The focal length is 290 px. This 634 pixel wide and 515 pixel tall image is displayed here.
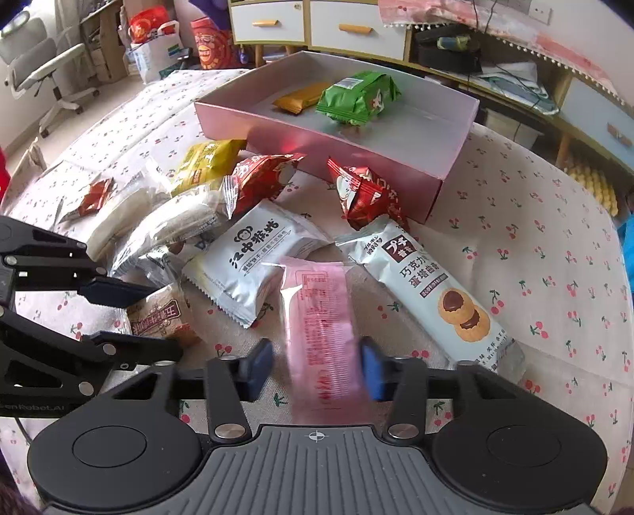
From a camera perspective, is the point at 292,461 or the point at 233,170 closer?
the point at 292,461

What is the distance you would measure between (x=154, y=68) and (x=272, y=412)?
6.406 feet

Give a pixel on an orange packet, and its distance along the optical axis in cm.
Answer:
(299, 97), 30.3 cm

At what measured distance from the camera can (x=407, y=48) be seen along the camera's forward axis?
73.6 centimetres

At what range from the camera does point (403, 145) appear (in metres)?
0.270

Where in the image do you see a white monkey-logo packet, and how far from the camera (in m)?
(254, 262), 0.179 m

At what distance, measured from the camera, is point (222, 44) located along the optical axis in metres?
1.080

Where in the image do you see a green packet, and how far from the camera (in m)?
[359,99], 0.246 m

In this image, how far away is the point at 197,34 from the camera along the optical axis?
1.034 meters

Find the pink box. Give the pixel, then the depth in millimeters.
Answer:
[357,147], 193 millimeters

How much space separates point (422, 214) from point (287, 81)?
0.280 m

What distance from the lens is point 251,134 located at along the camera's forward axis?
24.3cm

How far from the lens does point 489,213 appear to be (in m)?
0.222

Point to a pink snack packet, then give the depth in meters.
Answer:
(321, 317), 0.130 meters

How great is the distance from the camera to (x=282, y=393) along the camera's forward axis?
15.1 cm

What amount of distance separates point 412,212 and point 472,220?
57 mm

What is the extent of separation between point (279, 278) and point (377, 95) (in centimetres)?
22.2

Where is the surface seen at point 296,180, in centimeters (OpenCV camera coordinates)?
(-1.8, -7.9, 24.2)

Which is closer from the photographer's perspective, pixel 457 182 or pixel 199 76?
pixel 457 182

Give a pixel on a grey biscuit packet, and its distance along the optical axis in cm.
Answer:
[428,285], 15.6 cm

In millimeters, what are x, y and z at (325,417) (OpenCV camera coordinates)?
(3, 61, 115)

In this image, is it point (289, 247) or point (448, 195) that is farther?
point (448, 195)

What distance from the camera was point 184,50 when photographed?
47.61 inches
